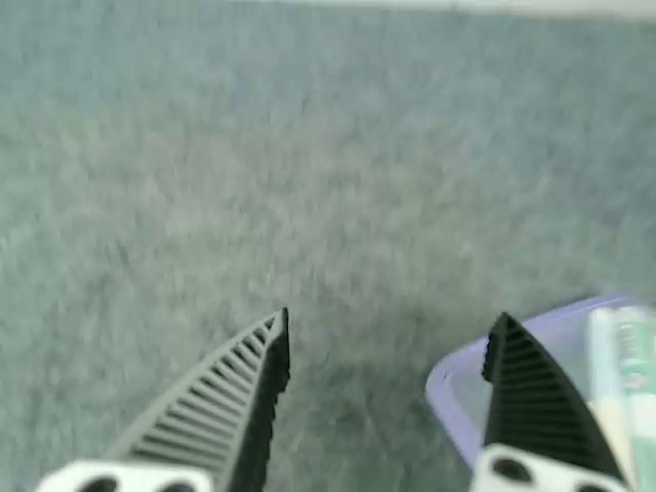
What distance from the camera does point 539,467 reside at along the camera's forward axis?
72 mm

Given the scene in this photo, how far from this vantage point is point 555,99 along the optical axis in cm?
36.4

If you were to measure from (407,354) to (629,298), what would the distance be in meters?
0.138

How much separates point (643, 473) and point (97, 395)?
24.7 centimetres

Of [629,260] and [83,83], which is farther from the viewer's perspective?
[83,83]

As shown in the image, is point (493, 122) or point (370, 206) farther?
point (493, 122)

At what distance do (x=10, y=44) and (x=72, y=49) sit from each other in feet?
0.155

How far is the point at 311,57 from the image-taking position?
0.367 m

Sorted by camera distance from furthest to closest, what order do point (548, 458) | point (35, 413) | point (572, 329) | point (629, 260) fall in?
point (629, 260) > point (572, 329) > point (35, 413) > point (548, 458)

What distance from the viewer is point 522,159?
1.057 feet

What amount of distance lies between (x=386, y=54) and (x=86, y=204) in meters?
0.254

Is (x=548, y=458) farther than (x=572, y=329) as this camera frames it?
No

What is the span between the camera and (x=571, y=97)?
0.367 metres

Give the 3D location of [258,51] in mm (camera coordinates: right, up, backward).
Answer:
(-53, 153, -365)

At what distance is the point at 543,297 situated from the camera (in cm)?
26.1

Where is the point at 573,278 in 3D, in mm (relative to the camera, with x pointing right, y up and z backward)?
(144, -19, -271)

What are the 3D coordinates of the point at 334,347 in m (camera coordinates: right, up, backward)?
(0.004, -0.052, -0.233)

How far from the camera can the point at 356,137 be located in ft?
1.050

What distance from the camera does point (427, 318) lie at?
9.74 inches

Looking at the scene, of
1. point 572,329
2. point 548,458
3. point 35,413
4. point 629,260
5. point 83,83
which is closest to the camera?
point 548,458

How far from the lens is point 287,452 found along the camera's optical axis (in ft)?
0.672

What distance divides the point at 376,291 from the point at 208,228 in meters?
0.103

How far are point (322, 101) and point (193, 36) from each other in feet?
0.406
